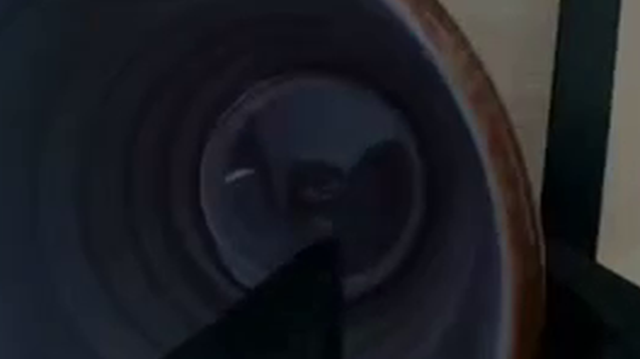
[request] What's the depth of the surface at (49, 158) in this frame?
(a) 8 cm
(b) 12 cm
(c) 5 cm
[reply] (b)
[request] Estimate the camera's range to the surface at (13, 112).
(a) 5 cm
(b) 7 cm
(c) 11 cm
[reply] (c)
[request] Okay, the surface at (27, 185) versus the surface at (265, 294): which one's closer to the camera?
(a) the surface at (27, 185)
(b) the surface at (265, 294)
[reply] (b)
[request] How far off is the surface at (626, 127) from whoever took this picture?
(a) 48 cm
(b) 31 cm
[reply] (b)
